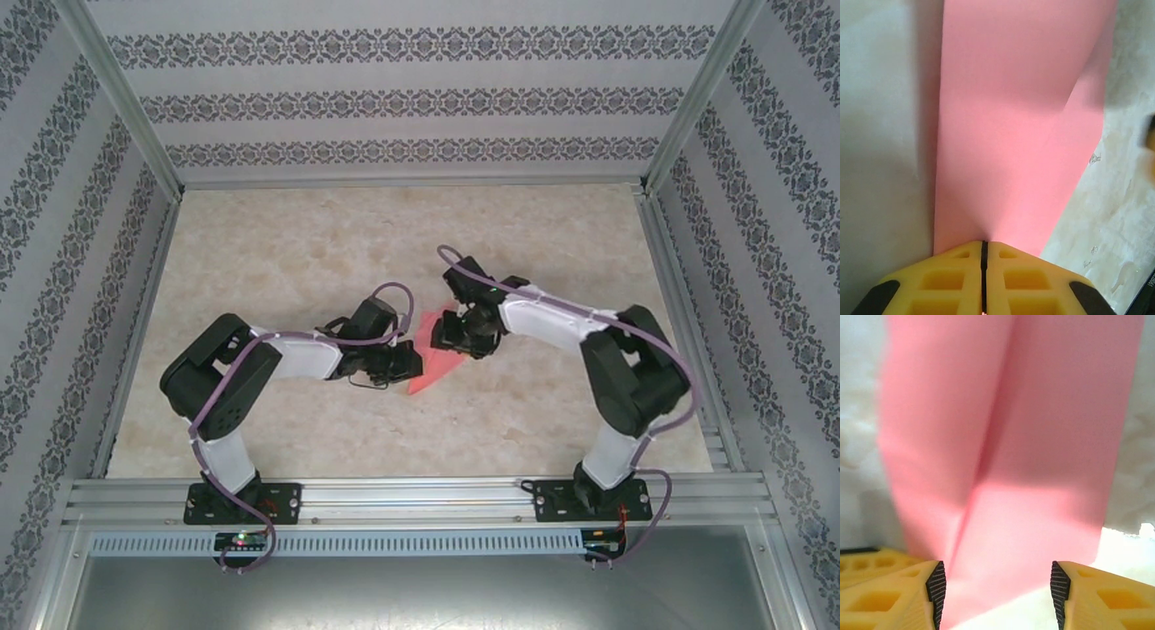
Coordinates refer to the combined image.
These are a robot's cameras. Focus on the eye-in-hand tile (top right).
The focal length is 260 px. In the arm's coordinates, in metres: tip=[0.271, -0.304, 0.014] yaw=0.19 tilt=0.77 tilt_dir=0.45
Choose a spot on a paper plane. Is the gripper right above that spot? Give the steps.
Paper plane: pixel (1012, 131)
Spot straight below the gripper: (980, 251)
Gap right in the picture ≈ 0.014 m
Gap up in the picture ≈ 0.044 m
Picture right, in the arm's axes = (cos(yaw), sin(yaw)) = (cos(0.19), sin(0.19)) = (0.982, 0.189)
Picture up, in the arm's axes = (-sin(yaw), cos(yaw)) = (-0.189, 0.982)
Move = gap right × picture right + gap up × picture up = 0.014 × (0.982, 0.189) + 0.044 × (-0.189, 0.982) = (0.005, 0.046) m
Goal = tip + move = (0.271, -0.304) + (0.005, 0.046) = (0.276, -0.258) m
Length of the move = √(0.005² + 0.046²) = 0.046 m
Lined up (within 0.02 m)? 0.046 ≥ 0.02, so no
